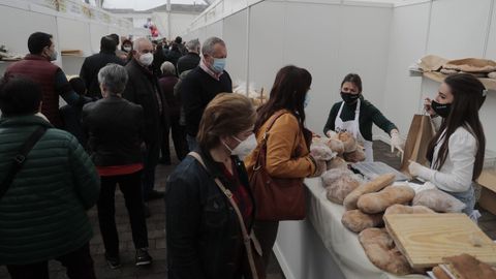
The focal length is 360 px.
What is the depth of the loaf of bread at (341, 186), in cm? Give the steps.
Edges: (321, 181), (361, 181)
True size ≈ 21.2 cm
Apparent size = 361 − 321 = 40 px
Distance from the camera = focal length × true size / apparent size = 360 × 21.2 / 40 = 190.8 cm
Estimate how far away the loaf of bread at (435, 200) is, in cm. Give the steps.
Edges: (415, 194), (464, 208)
True size ≈ 22.3 cm
Apparent size = √((464 − 415)² + (208 − 194)²) = 51 px
Distance from the camera = focal length × true size / apparent size = 360 × 22.3 / 51 = 157.4 cm
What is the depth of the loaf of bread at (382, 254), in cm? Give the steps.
Edges: (367, 228), (399, 275)
True size ≈ 21.6 cm
Apparent size = √((399 − 367)² + (275 − 228)²) = 57 px
Distance from the camera = focal length × true size / apparent size = 360 × 21.6 / 57 = 136.4 cm
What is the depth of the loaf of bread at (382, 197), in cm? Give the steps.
Edges: (357, 208), (413, 190)
True size ≈ 25.8 cm
Apparent size = √((413 − 357)² + (208 − 190)²) = 59 px
Distance from the camera = focal length × true size / apparent size = 360 × 25.8 / 59 = 157.4 cm
